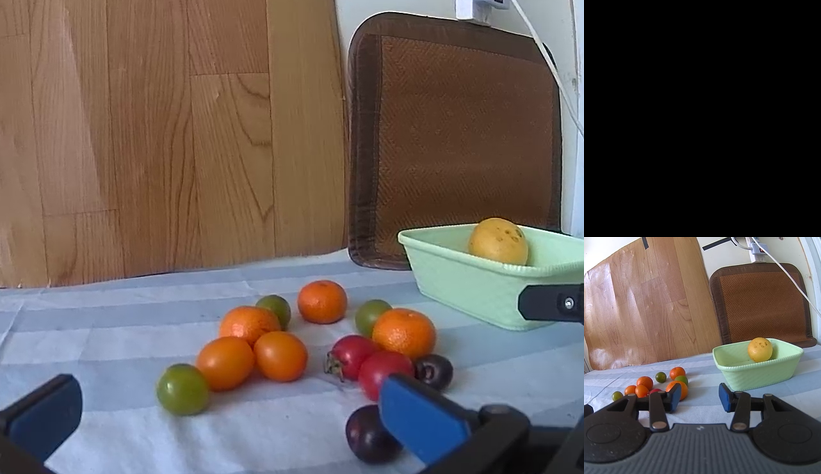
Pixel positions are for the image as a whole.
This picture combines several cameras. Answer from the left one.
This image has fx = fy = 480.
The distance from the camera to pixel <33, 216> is 0.478 m.
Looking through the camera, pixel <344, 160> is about 0.572 m away.
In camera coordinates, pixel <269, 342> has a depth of 0.272 m.
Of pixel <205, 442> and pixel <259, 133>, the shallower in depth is pixel <205, 442>.
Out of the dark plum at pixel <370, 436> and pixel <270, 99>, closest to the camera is the dark plum at pixel <370, 436>.
